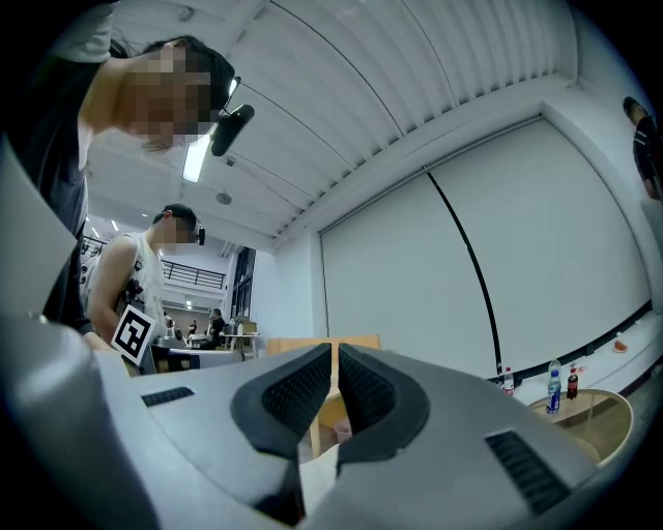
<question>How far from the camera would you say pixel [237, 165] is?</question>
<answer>60.6 inches.</answer>
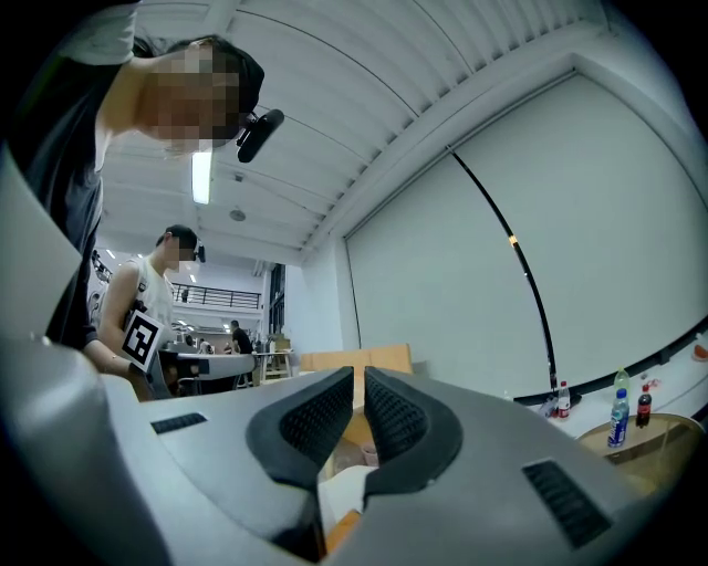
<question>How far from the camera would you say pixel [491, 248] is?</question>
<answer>38.0 inches.</answer>
